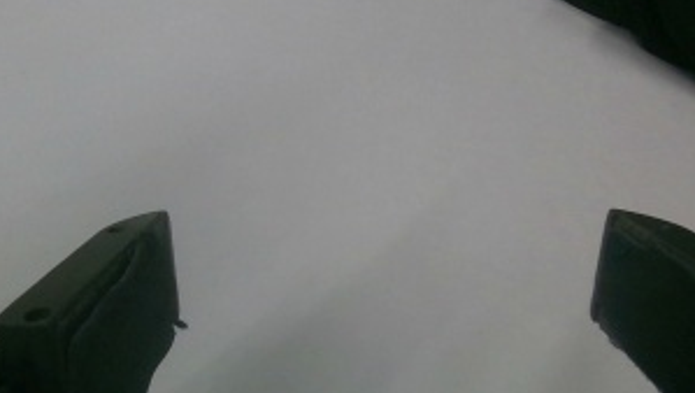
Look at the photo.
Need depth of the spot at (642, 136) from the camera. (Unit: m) 0.205
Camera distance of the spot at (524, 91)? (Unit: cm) 21.1
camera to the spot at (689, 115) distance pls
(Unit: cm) 21.7
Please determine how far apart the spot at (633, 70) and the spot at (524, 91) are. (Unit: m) 0.061
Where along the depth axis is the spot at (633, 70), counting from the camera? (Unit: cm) 23.1
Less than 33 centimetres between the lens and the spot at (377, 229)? Yes
